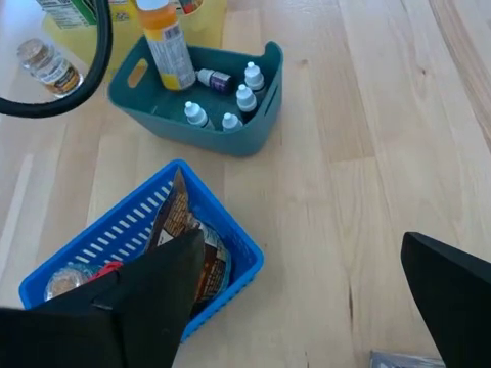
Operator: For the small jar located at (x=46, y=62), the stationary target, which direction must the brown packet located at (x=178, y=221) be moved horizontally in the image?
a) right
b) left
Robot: b
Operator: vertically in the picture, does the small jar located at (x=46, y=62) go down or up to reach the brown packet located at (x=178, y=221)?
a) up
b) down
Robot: b
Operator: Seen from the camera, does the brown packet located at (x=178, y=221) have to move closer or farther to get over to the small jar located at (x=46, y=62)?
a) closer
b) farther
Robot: b
